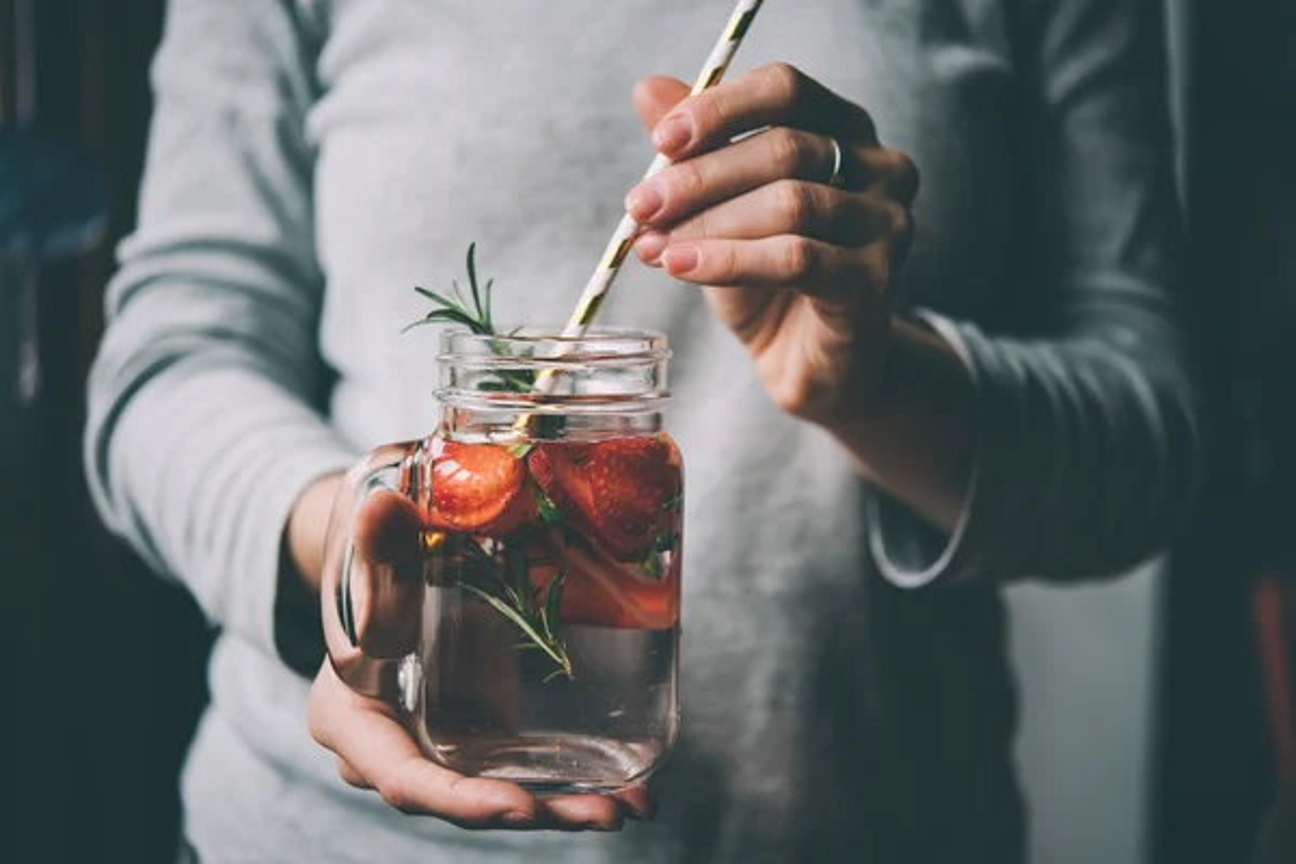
Side to side, the width of the strawberry slice at column 612, row 489 is about 0.039 meters.
distance from the glass mason jar at column 521, row 562 to the strawberry slice at column 612, row 489 is roughly 0.032 meters
The real-world width of the jar handle is close to 0.029 meters.
Measured end to end, the jar handle is approximately 0.069 meters.
The z-distance from the camera to the strawberry slice at column 612, row 489 is 0.519 meters.
